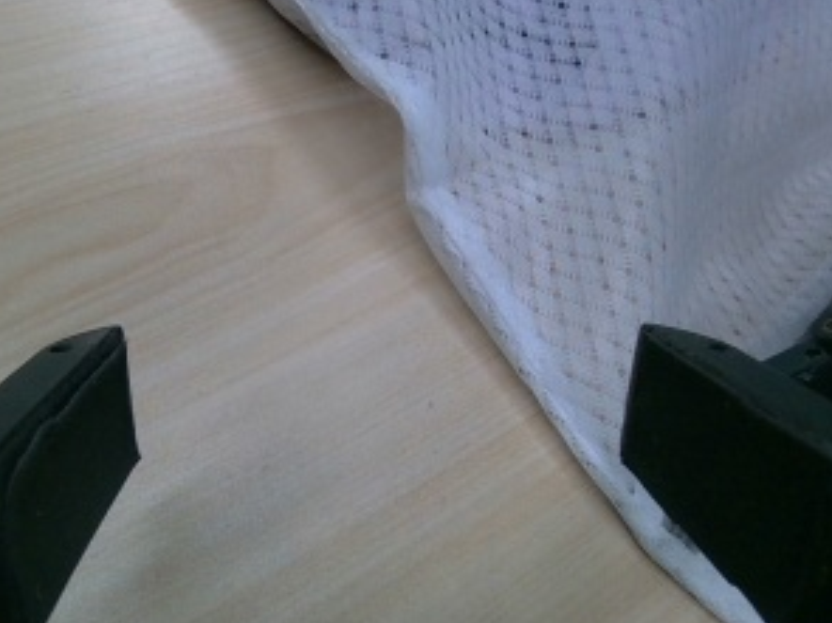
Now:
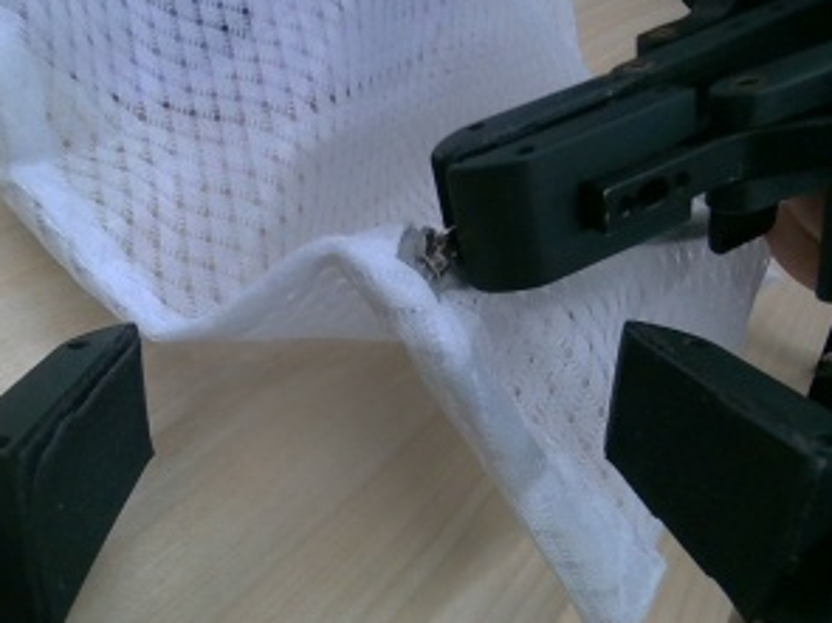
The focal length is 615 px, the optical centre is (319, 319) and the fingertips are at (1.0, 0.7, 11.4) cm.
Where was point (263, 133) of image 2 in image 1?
[618, 155]
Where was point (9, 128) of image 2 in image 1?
[423, 161]
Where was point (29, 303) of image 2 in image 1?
[429, 302]
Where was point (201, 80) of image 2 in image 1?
[556, 110]
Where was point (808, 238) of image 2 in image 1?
out of view
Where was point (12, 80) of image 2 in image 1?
[427, 124]
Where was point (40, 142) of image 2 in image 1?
[441, 171]
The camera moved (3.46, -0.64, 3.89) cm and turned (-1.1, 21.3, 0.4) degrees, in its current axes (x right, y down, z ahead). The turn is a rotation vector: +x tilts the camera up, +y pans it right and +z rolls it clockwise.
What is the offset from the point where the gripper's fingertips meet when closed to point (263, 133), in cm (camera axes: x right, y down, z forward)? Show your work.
In image 1: (618, 155)
Lens distortion: small
Without the rotation = (618, 155) rotated by (1.1, -21.3, -0.4) degrees = (369, 158)
Disparity in x = 369 - 263 = 106 px
Pixels from centre = 369 - 319 = 50 px
Depth = (focal length * move right - pixels from centre * move ahead) / disparity = (615 * 3.46 - 50 * 3.89) / 106 = (2127.9 - 194.5) / 106 = 1933.4 / 106 = 18.2 cm
Right of the camera = (x - centre x) * depth / focal length = (263 - 319) * 18.2 / 615 = -1.7 cm
Down from the camera = (y - centre y) * depth / focal length = (133 - 319) * 18.2 / 615 = -5.5 cm
Offset = (right, down, depth) - fingertips = (-1.7, -5.5, 18.2) - (1.0, 0.7, 11.4) = (-2.7, -6.2, 6.8) cm
Between the fingers? no
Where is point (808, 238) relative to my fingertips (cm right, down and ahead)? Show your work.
In image 1: out of view, so can't triangulate
Estimated depth ~ 15.5 cm
Right of the camera ~ 12.5 cm
Down from the camera ~ -2.1 cm
Offset = (right, down, depth) - fingertips = (12.5, -2.1, 15.5) - (1.0, 0.7, 11.4) = (11.5, -2.8, 4.1) cm
Between the fingers? no
